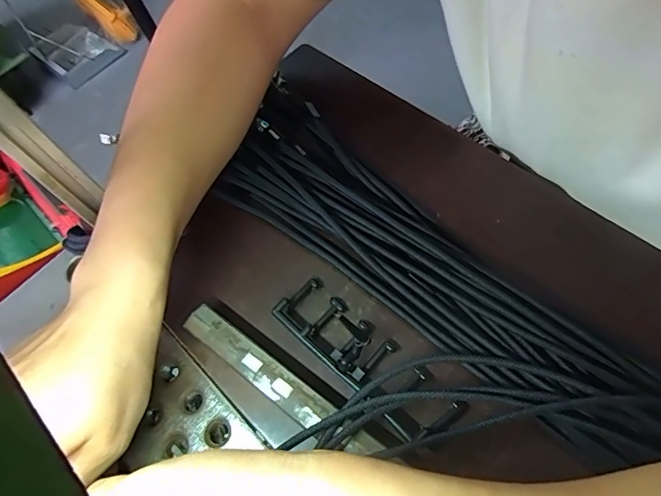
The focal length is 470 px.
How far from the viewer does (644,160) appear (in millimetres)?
214

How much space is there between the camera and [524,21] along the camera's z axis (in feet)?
0.731

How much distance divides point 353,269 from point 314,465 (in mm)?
136

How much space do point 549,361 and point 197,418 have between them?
19.2cm

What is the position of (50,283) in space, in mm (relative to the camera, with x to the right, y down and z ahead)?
(-188, 24, 325)

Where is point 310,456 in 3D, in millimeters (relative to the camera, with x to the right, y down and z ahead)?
(-7, 76, 172)

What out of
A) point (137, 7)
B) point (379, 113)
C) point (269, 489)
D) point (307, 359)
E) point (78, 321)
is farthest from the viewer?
point (137, 7)

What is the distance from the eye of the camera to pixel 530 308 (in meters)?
0.248

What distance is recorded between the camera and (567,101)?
0.217 m

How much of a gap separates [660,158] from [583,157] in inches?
1.36

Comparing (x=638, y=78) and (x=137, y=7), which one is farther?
(x=137, y=7)

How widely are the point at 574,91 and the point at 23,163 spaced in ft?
0.891

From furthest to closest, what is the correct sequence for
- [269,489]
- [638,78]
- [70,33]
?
[70,33]
[638,78]
[269,489]

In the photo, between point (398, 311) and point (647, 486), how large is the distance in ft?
0.457

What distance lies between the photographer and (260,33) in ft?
0.972

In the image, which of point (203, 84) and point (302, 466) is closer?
point (302, 466)

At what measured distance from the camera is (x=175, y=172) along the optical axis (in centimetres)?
26.7

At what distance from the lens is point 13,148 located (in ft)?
0.785

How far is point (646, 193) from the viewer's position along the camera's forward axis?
22.9 cm

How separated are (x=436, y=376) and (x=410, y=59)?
20.30 inches

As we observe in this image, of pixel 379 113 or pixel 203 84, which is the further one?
pixel 379 113

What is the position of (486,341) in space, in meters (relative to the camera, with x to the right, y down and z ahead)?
(0.084, 0.050, 0.249)

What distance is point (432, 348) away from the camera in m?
0.259
